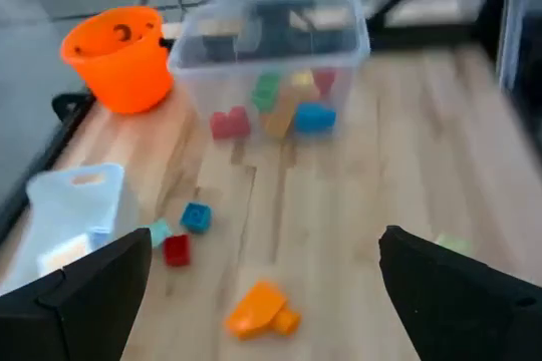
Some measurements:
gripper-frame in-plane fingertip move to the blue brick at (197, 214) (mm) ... left 58, down 131
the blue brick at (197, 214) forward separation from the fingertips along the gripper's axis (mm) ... 298
